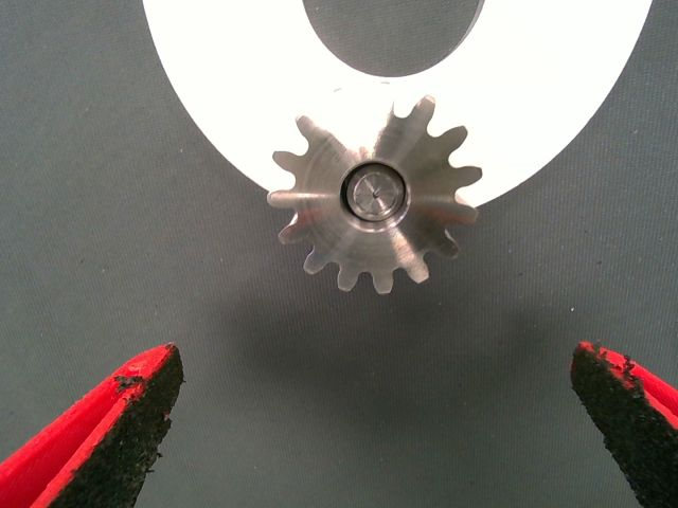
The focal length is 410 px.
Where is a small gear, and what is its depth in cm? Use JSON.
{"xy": [375, 203], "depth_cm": 9.5}
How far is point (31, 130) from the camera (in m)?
0.13
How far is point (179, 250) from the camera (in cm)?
14.3
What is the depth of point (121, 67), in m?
0.12
